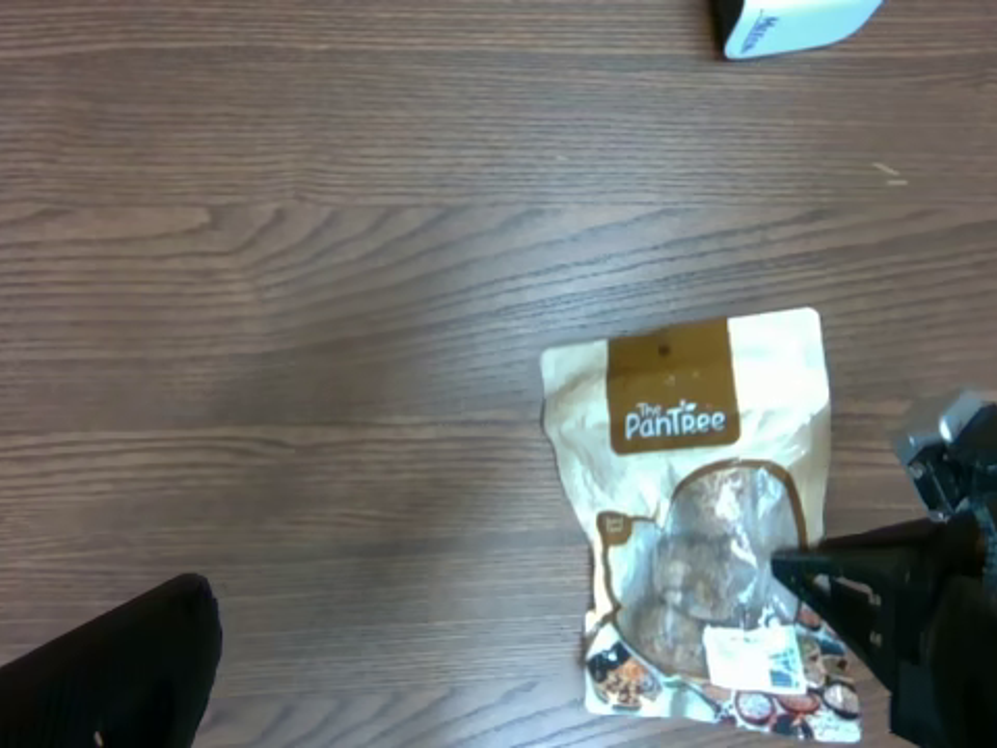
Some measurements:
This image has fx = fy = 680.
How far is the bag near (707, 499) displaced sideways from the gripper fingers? right: 8.0 centimetres
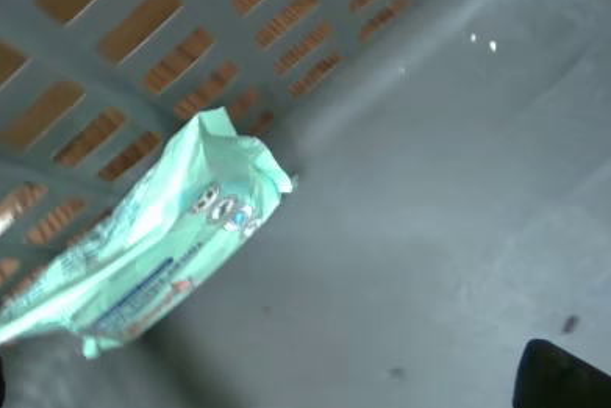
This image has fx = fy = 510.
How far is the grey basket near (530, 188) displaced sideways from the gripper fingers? right: 11.8 centimetres
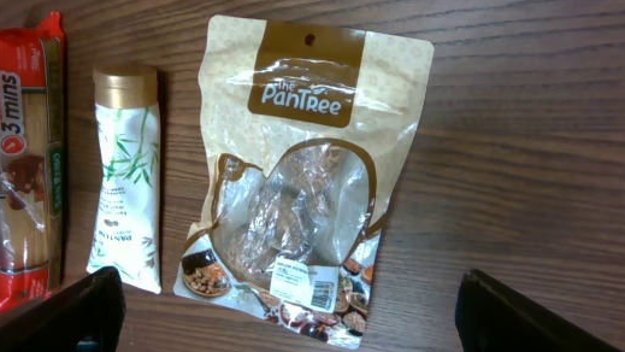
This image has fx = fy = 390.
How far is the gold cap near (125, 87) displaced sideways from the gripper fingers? left: 12.4 centimetres
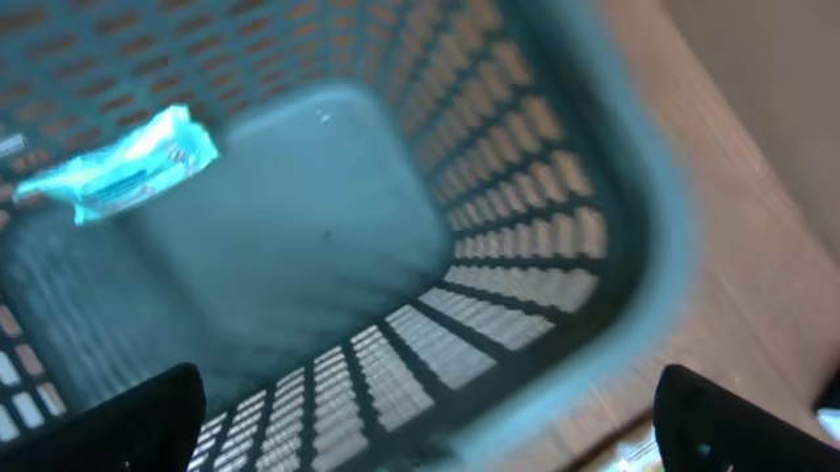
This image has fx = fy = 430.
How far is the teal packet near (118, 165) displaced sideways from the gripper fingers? left: 23.4 centimetres
